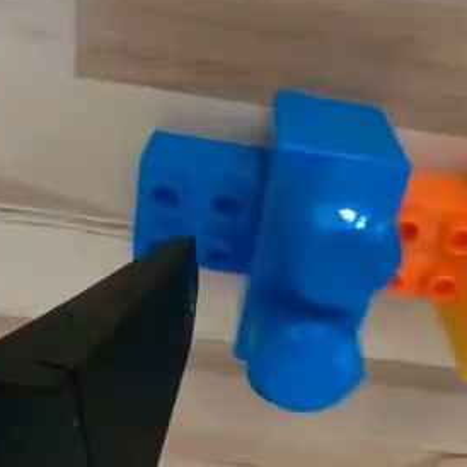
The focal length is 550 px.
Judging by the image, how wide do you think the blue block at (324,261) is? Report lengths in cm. About 3.3cm.
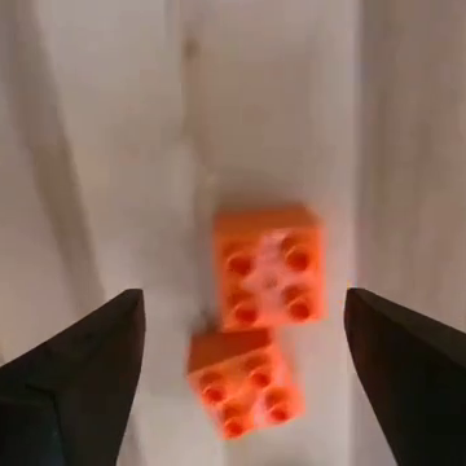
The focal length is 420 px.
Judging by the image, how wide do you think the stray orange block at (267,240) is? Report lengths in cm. About 3.0cm.
